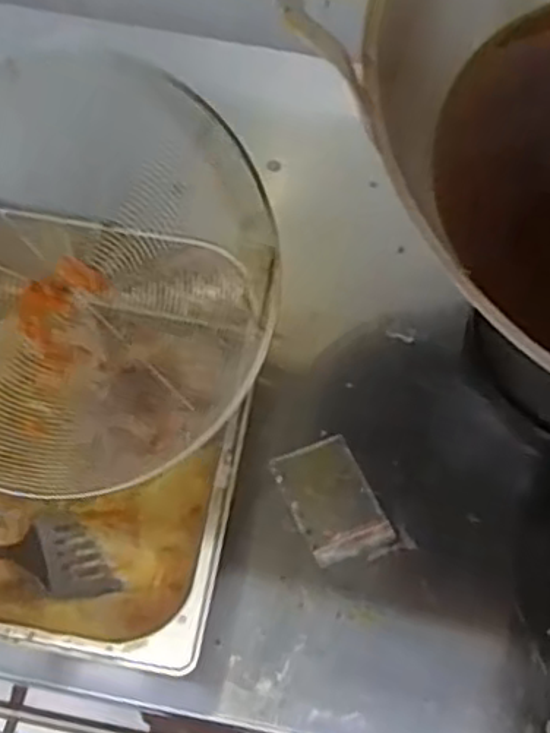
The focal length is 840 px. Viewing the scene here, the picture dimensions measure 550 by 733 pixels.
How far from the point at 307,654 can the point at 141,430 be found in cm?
22.7

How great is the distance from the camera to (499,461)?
85.7 cm

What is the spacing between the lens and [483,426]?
88.3cm

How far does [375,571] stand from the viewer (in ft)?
2.25

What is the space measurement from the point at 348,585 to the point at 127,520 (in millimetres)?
188

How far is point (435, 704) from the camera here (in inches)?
25.15

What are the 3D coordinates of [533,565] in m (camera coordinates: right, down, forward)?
(0.230, 0.182, 0.750)

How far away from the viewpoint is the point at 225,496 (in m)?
0.55

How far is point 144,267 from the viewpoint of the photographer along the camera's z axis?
601 mm

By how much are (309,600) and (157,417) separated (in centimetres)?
19.5

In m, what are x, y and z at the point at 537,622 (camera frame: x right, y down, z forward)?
(0.214, 0.213, 0.680)

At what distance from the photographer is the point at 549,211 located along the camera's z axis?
663mm

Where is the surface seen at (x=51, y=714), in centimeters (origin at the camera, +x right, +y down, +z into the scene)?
(-38.7, 60.8, 138.3)

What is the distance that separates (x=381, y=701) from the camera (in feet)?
2.09

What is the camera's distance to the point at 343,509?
707 millimetres
